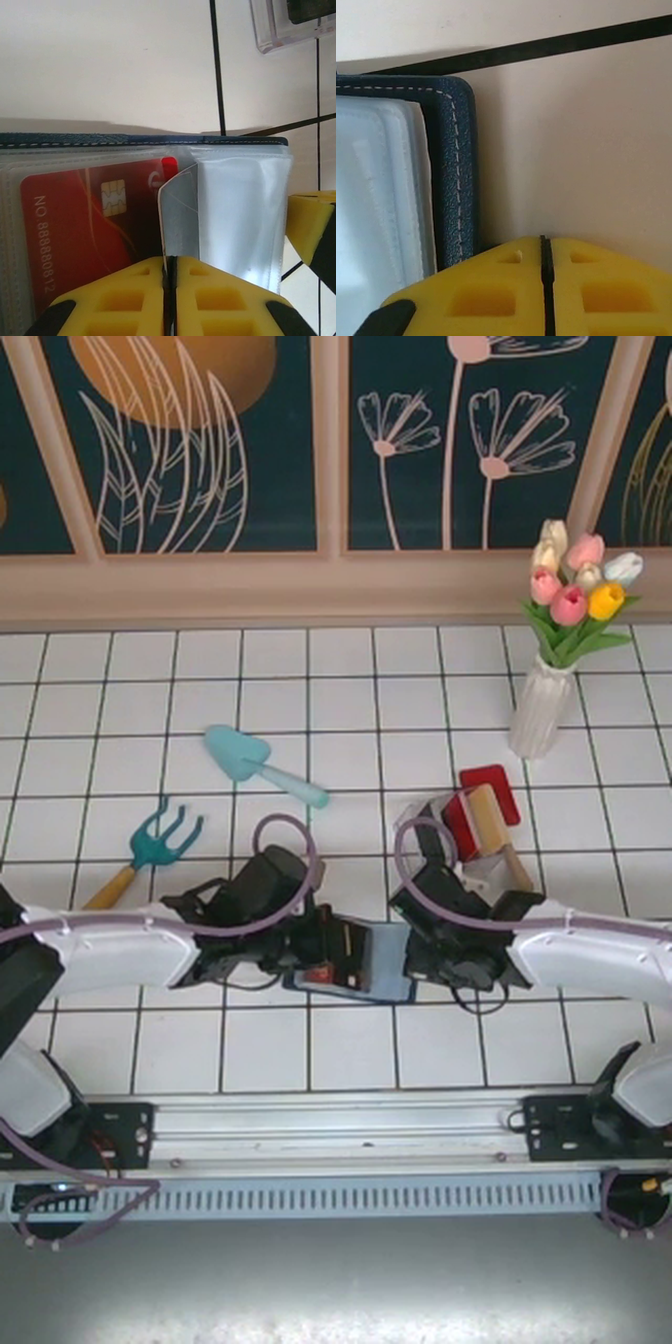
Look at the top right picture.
Input: Looking at the image, how far left or right of the fingertips is the card holder at [456, 164]?
Output: 20 mm left
